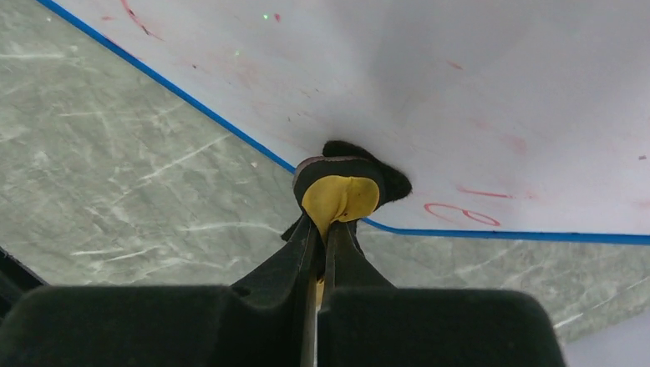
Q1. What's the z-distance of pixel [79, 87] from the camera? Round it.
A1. 15 centimeters, roughly.

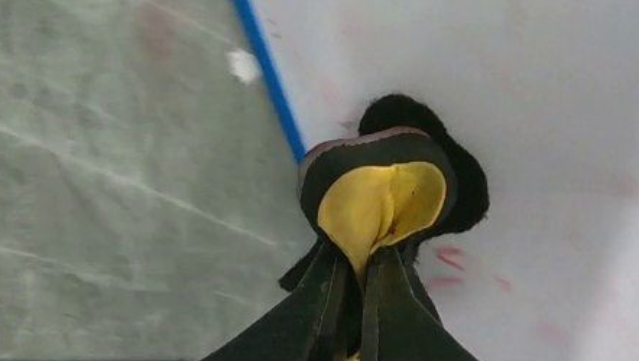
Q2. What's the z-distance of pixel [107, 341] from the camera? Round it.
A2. 21 centimeters, roughly.

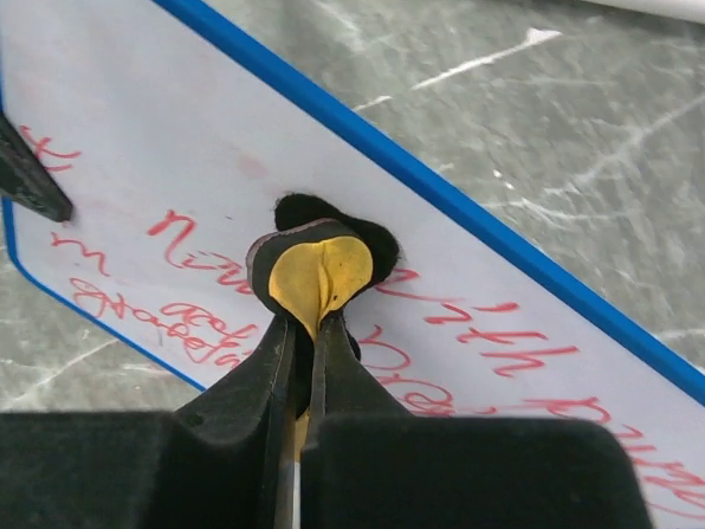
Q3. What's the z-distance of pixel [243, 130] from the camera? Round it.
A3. 14 centimeters, roughly.

